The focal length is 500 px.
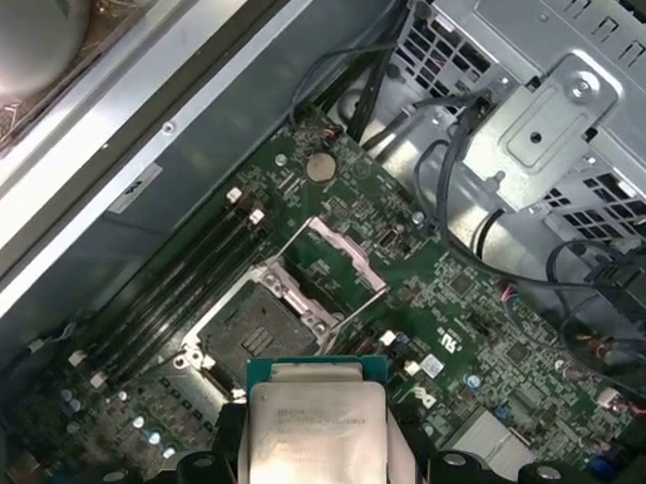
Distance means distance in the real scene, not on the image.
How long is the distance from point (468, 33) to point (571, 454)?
0.28m

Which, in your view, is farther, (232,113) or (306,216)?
(306,216)

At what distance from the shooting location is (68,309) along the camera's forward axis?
28.9 cm

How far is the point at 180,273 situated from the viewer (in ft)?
1.08

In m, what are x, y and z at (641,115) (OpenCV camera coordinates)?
(0.166, -0.066, 0.268)

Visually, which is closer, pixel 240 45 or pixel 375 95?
pixel 240 45

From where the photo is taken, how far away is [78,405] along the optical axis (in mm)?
317

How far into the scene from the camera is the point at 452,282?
0.34m

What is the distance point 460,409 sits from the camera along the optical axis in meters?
0.34

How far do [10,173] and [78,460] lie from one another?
8.36 inches

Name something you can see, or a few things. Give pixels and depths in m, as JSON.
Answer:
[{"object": "cpu cover", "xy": [360, 263], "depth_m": 0.337}]

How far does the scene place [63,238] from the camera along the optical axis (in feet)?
0.60

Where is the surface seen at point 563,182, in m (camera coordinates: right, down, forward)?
(0.149, -0.037, 0.316)

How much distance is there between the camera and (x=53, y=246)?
7.25 inches

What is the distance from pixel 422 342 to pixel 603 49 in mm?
200

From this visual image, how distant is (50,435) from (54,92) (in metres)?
0.24

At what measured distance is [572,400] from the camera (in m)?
0.34

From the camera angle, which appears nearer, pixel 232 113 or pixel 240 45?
pixel 240 45
